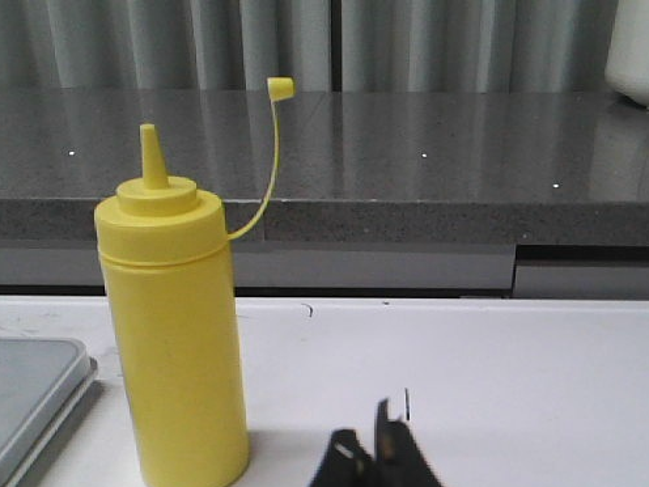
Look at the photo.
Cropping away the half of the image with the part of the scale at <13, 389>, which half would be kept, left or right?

right

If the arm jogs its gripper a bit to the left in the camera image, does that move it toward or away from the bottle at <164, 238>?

toward

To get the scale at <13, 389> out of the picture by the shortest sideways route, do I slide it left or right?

left

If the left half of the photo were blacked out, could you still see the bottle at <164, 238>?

no

